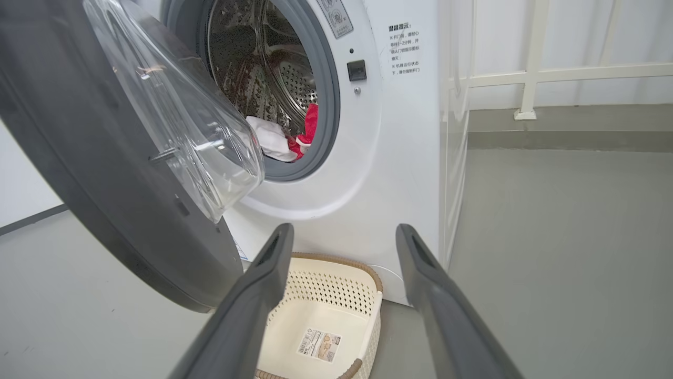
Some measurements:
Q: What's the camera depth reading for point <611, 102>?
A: 87.0 cm
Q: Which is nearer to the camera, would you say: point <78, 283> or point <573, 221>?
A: point <573, 221>
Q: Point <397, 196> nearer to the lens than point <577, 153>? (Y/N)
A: Y
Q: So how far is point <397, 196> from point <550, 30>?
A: 97.8 cm
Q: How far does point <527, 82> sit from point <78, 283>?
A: 176.5 cm
